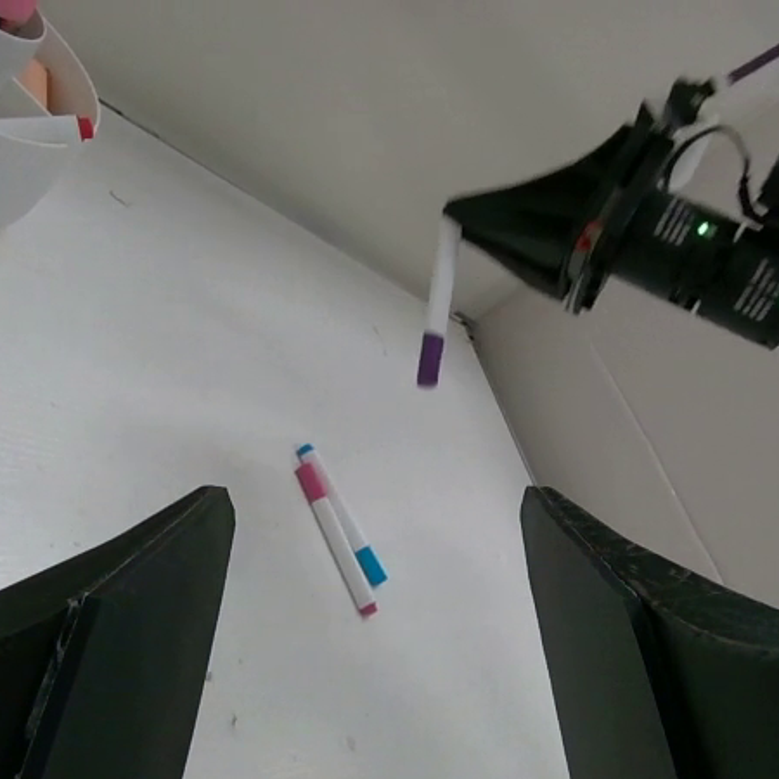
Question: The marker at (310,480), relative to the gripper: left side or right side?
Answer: left

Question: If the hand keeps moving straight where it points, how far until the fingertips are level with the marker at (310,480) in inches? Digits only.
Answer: 8.2

